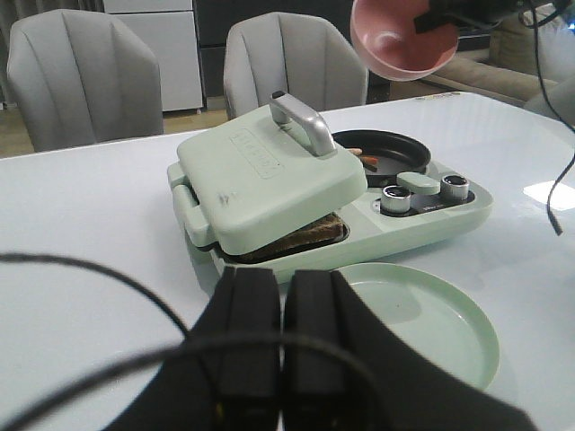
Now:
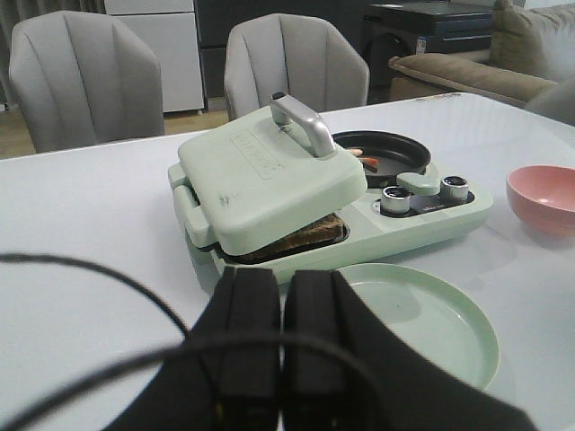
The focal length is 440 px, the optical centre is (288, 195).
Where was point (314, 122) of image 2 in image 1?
[313, 121]
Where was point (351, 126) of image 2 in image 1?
[351, 125]
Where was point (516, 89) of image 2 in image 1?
[515, 88]
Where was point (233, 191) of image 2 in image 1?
[232, 190]
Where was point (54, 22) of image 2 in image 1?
[52, 21]
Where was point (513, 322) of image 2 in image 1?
[513, 322]
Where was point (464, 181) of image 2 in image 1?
[465, 181]
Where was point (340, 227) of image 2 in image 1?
[340, 227]
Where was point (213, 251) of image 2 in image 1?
[212, 251]
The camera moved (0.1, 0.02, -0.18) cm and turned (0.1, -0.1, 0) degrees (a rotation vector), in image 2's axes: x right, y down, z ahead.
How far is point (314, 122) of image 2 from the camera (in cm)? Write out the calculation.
In image 1: (313, 121)
Lens distortion: small
Without the rotation = (313, 121) rotated by (-0.1, 0.1, 0) degrees = (314, 122)
Disparity in x = 314 - 314 = 0 px, too small to triangulate
Depth by eye ≈ 46.2 cm
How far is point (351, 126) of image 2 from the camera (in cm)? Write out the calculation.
In image 1: (351, 125)
Lens distortion: small
Without the rotation = (351, 125) rotated by (-0.1, 0.1, 0) degrees = (352, 126)
Disparity in x = 352 - 351 = 1 px, too small to triangulate
Depth by eye ≈ 95.3 cm
